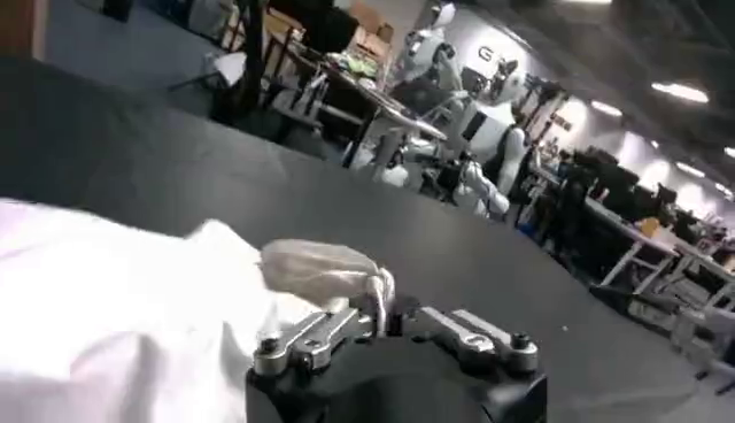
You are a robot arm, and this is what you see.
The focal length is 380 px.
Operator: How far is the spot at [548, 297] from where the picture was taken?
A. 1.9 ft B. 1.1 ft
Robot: A.
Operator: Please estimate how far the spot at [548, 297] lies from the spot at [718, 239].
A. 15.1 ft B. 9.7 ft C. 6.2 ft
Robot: A.
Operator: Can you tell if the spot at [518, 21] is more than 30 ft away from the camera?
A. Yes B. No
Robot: B.
